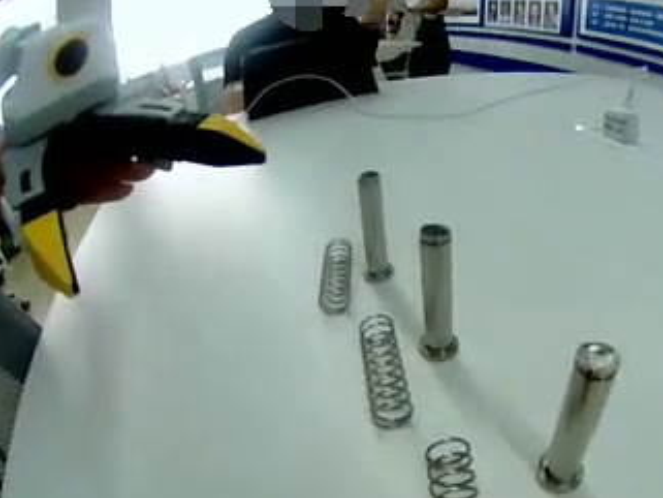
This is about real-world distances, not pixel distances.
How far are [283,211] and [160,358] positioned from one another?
0.156 metres

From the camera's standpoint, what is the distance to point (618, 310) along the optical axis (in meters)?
0.179

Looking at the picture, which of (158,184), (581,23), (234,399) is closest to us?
(234,399)

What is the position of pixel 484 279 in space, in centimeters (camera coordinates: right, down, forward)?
(7.9, 1.5, 21.8)

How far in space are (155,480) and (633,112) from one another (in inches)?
20.98

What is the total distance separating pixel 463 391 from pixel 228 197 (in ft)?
0.992

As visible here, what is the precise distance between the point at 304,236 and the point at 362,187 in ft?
0.304

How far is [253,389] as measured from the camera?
18.2cm

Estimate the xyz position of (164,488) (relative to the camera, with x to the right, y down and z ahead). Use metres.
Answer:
(-0.073, 0.086, 0.146)

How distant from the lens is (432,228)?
0.508 feet

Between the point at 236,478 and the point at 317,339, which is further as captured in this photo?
the point at 317,339

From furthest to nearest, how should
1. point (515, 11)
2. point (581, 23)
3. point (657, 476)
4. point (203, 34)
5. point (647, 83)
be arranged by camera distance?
1. point (203, 34)
2. point (515, 11)
3. point (581, 23)
4. point (647, 83)
5. point (657, 476)

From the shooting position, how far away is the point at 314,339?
202 millimetres

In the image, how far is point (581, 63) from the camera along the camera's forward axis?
95.25 inches

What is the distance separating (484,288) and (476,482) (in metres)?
0.111

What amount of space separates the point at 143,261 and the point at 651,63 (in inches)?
104.13

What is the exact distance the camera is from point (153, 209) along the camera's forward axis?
1.394 ft

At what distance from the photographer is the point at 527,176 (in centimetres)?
33.4

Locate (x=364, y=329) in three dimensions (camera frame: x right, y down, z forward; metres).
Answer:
(0.015, 0.037, 0.200)

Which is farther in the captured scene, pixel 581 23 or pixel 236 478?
pixel 581 23

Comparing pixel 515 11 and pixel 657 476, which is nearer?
pixel 657 476

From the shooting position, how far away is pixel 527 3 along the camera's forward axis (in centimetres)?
275.4

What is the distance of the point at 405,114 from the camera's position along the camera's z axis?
561 millimetres
